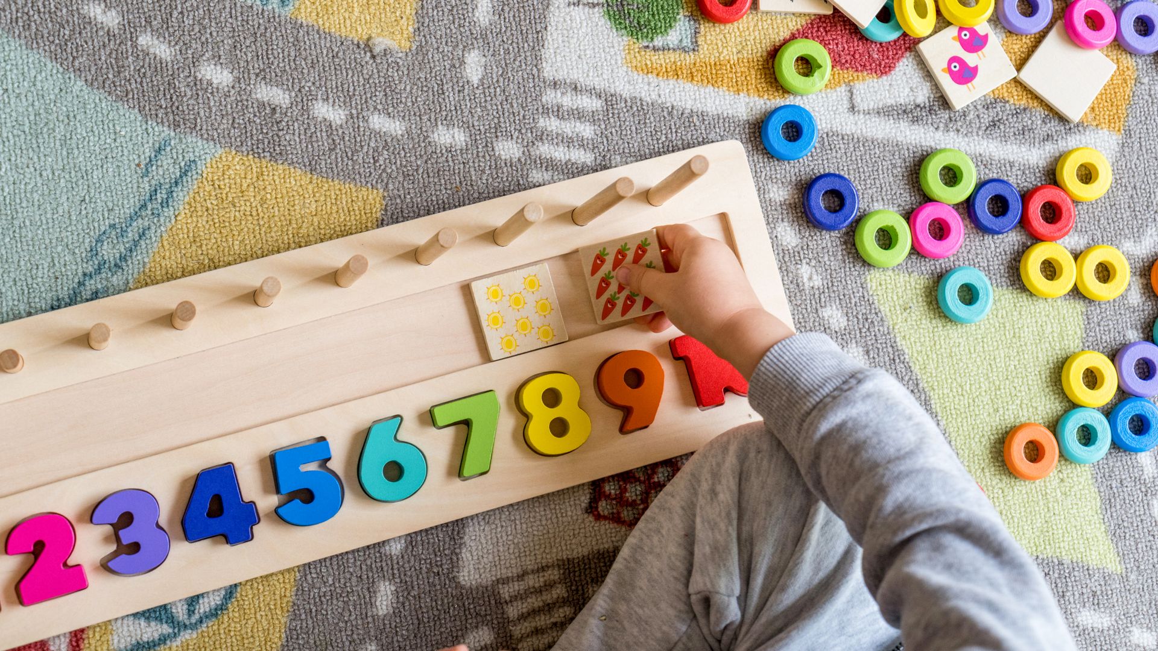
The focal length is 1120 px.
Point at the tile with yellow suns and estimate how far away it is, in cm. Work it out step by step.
Location: (519, 310)
Edge pixels: (480, 278), (560, 343)
Apparent size = √((560 − 480)² + (343 − 278)²) = 103 px
Physical size ≈ 5.0 cm
Distance = focal length × physical size / apparent size = 1120 × 5.0 / 103 = 54.4 cm
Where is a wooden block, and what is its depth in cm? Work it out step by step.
Location: (1066, 73)
Edge pixels: (1034, 51), (1097, 96)
Apparent size = √((1097 − 1034)² + (96 − 51)²) = 77 px
Physical size ≈ 4.3 cm
Distance = focal length × physical size / apparent size = 1120 × 4.3 / 77 = 62.5 cm
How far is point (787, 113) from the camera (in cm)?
59.8
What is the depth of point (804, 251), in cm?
60.1
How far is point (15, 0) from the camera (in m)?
0.550
